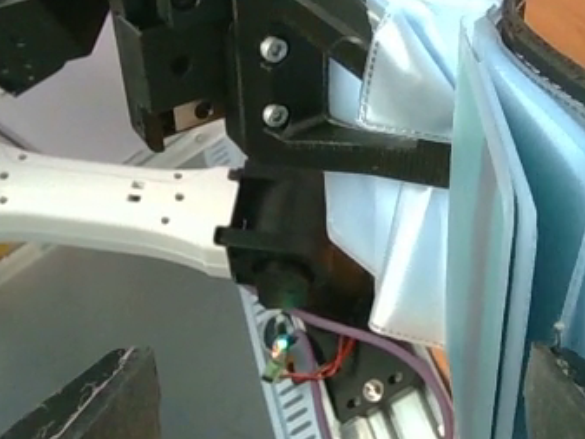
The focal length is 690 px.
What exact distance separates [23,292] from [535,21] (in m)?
0.612

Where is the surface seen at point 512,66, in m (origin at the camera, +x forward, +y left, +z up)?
(0.111, -0.037, 0.026)

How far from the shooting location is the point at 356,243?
0.206m

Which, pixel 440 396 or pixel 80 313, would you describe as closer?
pixel 440 396

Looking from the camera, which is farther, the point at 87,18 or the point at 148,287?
the point at 148,287

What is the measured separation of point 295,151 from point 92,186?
0.298 metres

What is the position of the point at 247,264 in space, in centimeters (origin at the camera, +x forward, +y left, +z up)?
(45.2, 2.9, -2.8)

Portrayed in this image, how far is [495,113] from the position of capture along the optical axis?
103 mm

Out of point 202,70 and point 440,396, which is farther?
point 440,396

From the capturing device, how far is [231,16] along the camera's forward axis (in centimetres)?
18.1

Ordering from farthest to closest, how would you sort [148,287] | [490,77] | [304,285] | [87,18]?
[148,287]
[304,285]
[87,18]
[490,77]

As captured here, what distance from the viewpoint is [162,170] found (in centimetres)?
46.3

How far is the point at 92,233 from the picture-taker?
46.2 centimetres

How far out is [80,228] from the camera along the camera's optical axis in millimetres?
459

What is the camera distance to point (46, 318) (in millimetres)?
745

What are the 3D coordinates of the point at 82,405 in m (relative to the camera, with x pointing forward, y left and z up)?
(0.079, 0.023, -0.020)

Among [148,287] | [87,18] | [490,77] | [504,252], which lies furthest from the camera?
[148,287]

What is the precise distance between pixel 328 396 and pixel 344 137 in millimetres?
366

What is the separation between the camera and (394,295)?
6.97 inches

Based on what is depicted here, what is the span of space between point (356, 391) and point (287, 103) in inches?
13.88

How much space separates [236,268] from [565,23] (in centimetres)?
36.7

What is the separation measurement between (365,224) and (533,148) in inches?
3.99

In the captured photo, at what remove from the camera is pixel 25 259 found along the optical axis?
0.817 m
